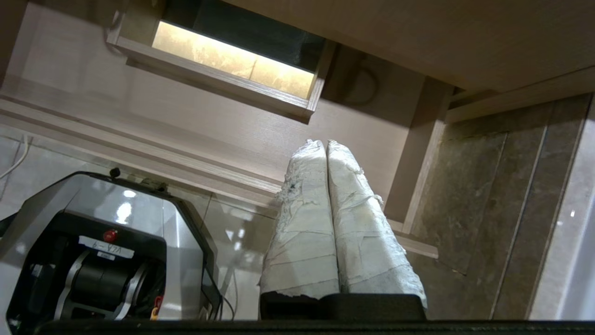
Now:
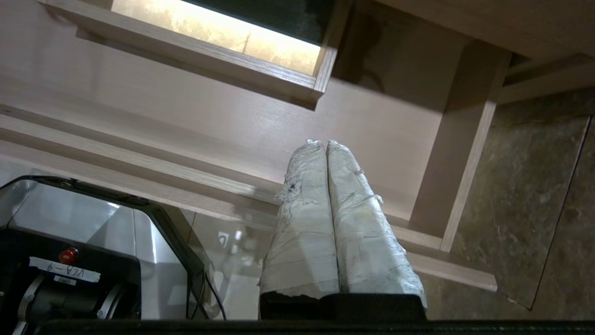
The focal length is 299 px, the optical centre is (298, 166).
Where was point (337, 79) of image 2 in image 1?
[325, 100]
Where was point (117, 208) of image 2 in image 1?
[150, 199]
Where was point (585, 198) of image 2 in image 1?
[500, 191]
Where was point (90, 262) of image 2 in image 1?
[127, 241]
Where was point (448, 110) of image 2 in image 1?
[413, 126]
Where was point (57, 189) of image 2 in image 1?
[105, 182]
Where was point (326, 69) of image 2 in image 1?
[316, 93]
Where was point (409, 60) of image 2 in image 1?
[382, 86]
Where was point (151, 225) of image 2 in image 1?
[176, 213]
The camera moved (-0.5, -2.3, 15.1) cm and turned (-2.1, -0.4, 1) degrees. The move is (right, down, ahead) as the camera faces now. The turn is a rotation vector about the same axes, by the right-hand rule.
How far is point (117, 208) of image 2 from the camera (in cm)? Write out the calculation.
In image 1: (150, 199)
Lens distortion: small
Corrected for the turn = (150, 199) rotated by (2.1, 0.4, -1) degrees = (154, 190)
Parallax in x = 154 - 117 = 37 px
Pixels from centre = 154 - 298 = -144 px
Depth = (focal length × move right - pixels from centre × move ahead) / parallax = (299 × (-0.5) - (-144) × 15.1) / 37 = (-149.5 - (-2174.4)) / 37 = 2024.9 / 37 = 54.7 cm
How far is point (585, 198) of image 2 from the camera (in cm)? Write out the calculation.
In image 1: (500, 191)
Lens distortion: small
Corrected for the turn = (500, 191) rotated by (2.1, 0.4, -1) degrees = (503, 177)
Parallax in x = 503 - 585 = -82 px
Pixels from centre = 503 - 298 = 205 px
Depth = (focal length × move right - pixels from centre × move ahead) / parallax = (299 × (-0.5) - 205 × 15.1) / (-82) = (-149.5 - 3095.5) / (-82) = -3245 / (-82) = 39.6 cm
